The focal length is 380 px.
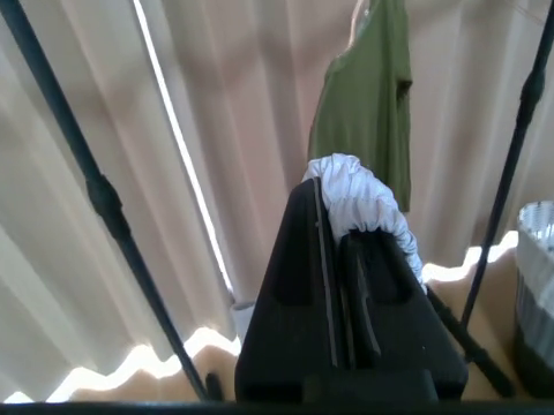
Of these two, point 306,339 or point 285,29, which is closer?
point 306,339

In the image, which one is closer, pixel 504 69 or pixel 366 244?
pixel 366 244

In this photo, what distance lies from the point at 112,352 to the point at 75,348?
9.9 cm

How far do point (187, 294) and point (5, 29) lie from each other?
29.56 inches

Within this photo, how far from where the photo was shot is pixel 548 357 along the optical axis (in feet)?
2.705

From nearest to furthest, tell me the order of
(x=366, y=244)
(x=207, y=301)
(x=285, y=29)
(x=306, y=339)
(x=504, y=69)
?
(x=306, y=339) < (x=366, y=244) < (x=285, y=29) < (x=504, y=69) < (x=207, y=301)

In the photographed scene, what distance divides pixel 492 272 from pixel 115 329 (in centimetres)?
120.9

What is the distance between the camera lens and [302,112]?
81.5 centimetres

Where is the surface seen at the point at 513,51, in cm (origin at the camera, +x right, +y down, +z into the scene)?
(54.7, -36.3, 83.4)

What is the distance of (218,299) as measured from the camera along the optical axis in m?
1.068

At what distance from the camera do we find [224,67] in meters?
0.718

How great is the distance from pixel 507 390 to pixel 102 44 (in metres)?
1.210

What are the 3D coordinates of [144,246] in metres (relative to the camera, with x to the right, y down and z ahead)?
(-0.320, 0.093, 0.936)

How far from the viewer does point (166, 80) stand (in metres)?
0.668

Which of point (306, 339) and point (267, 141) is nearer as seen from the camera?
point (306, 339)

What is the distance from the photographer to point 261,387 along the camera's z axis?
0.070m

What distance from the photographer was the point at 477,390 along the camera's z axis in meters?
0.975

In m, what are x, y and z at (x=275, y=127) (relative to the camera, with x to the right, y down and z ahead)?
(-0.003, -0.168, 0.787)

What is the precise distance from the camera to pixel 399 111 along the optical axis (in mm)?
603

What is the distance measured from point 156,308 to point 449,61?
77.7 cm

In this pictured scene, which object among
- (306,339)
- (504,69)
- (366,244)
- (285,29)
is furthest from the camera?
(504,69)

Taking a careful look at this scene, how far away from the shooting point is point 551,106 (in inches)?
38.13

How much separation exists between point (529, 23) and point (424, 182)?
43.1 centimetres
